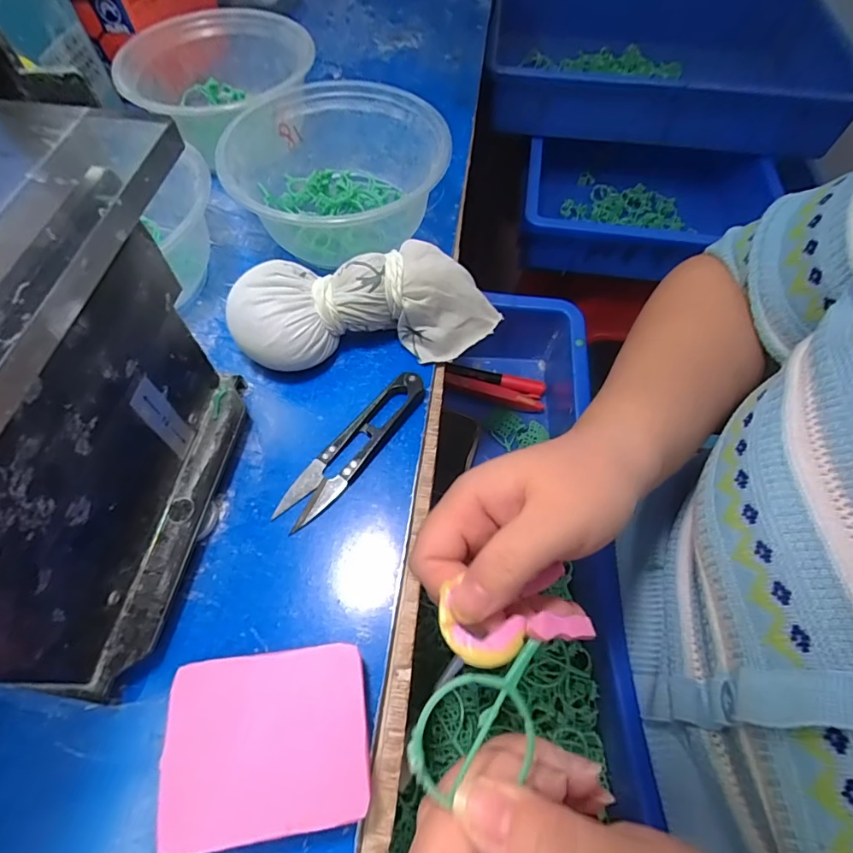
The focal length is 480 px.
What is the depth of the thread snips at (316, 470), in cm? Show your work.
Edge pixels: (422, 380), (291, 531)
Actual size ≈ 10.5 cm
Size in pixels = √((422 − 291)² + (531 − 380)²) = 200 px
Distance from the camera = focal length × actual size / size in pixels = 480 × 10.5 / 200 = 25.2 cm
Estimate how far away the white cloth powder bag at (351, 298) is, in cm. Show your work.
Edge pixels: (227, 327), (498, 312)
Actual size ≈ 15.3 cm
Size in pixels = √((498 − 227)² + (327 − 312)²) = 271 px
Distance from the camera = focal length × actual size / size in pixels = 480 × 15.3 / 271 = 27.1 cm
